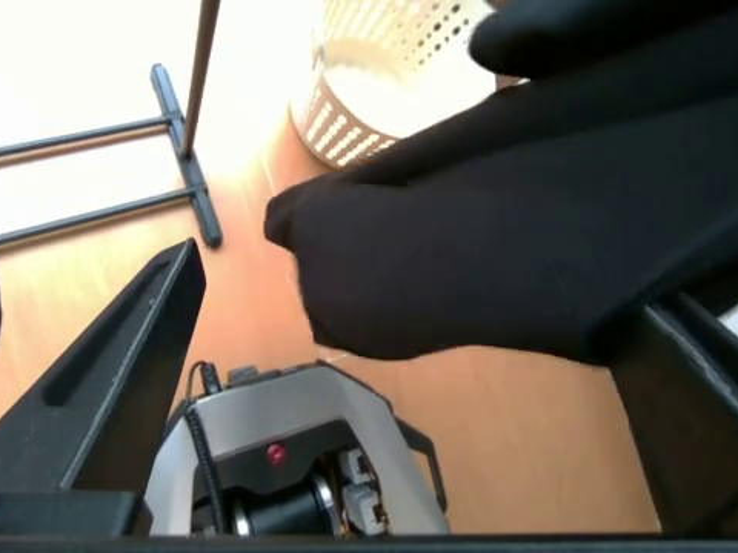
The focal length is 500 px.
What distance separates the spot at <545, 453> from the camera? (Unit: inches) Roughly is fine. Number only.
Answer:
53
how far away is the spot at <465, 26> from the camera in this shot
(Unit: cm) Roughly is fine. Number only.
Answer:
106
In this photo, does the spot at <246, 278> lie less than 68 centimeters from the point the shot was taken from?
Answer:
No
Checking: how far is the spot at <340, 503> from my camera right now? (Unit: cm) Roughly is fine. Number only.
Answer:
99
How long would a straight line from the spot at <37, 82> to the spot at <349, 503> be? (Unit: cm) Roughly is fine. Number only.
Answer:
104
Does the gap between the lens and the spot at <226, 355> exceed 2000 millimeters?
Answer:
No
